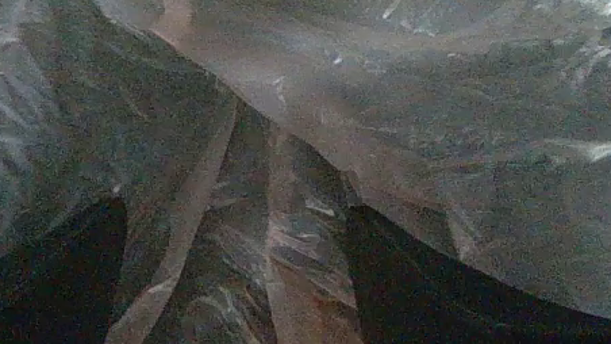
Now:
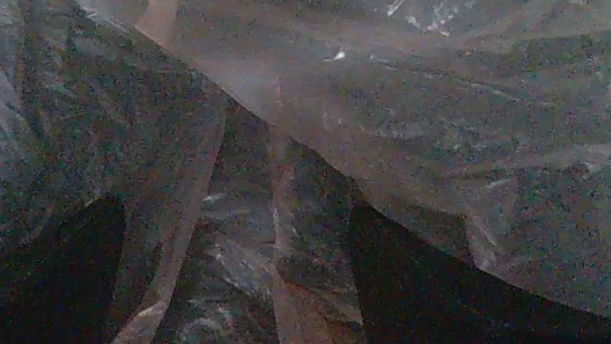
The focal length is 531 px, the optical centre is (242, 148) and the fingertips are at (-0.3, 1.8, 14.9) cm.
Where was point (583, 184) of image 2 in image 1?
[549, 175]
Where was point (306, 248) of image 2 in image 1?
[297, 234]
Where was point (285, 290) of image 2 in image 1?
[278, 273]
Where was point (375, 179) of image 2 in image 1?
[365, 172]
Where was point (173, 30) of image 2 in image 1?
[188, 34]
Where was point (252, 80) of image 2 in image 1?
[258, 80]
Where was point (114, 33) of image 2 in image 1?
[132, 36]
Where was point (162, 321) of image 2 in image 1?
[171, 297]
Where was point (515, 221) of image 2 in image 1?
[491, 209]
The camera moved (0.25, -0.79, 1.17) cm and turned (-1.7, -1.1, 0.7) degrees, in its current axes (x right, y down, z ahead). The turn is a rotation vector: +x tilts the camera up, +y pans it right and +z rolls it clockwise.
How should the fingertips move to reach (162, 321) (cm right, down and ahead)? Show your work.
In image 1: (171, 297)
Lens distortion: small
Corrected for the turn = (171, 297) rotated by (1.7, 1.1, -0.7) degrees = (184, 281)
Disparity in y = 281 - 321 = -40 px
Pixels from centre = 281 - 148 = 133 px
Depth = (focal length × move down - pixels from centre × move ahead) / disparity = (531 × (-0.79) - 133 × 1.17) / (-40) = (-419.49 - 155.61) / (-40) = -575.1 / (-40) = 14.4 cm
Right of the camera = (x - centre x) × depth / focal length = (162 - 242) × 14.4 / 531 = -2.2 cm
Down from the camera = (y - centre y) × depth / focal length = (321 - 148) × 14.4 / 531 = 4.7 cm
From the fingertips = (right, down, depth) - fingertips = (-2.2, 4.7, 14.4) - (-0.3, 1.8, 14.9) = (-1.9, 2.9, -0.5) cm
Between the fingers? maybe
